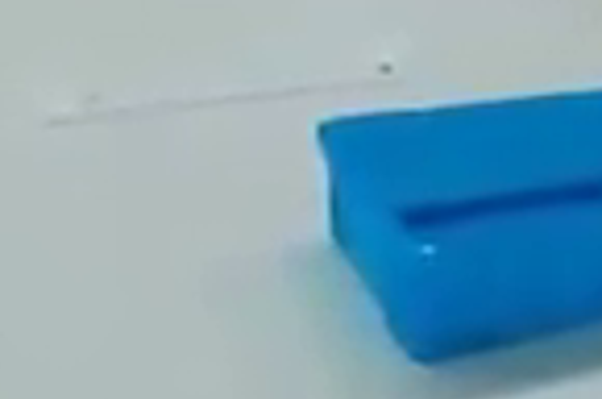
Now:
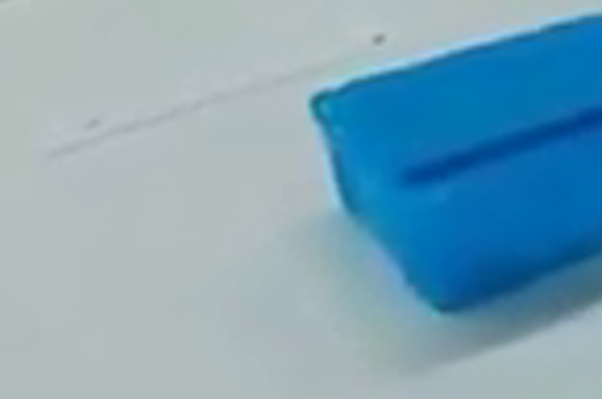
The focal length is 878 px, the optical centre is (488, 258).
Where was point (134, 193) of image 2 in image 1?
[125, 181]
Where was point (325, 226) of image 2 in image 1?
[313, 254]
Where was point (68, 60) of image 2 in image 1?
[74, 28]
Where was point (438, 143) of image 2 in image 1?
[435, 190]
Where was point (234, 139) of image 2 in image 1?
[231, 145]
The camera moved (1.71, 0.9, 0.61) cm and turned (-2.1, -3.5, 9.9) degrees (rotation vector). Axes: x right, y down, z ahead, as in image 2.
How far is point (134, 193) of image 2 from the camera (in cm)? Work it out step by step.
Same point in image 1: (125, 181)
Lens distortion: too large to triangulate
Depth by eye ≈ 44.3 cm
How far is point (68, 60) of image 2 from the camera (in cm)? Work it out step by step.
Same point in image 1: (74, 28)
Lens distortion: too large to triangulate
Depth by eye ≈ 65.4 cm
